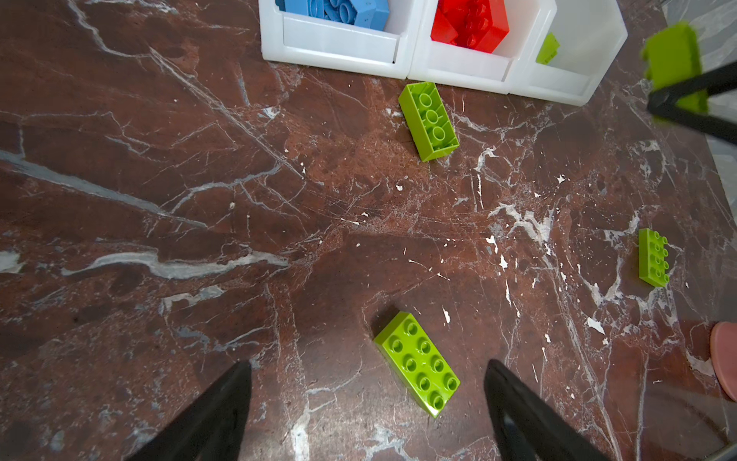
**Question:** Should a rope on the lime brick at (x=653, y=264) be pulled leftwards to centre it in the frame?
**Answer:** yes

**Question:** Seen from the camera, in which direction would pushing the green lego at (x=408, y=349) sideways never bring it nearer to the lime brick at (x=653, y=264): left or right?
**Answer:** left

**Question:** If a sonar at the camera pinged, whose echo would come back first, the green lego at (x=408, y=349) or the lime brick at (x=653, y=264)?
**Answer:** the green lego

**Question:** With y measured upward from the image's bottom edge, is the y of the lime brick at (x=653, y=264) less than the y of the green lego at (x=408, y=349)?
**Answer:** no

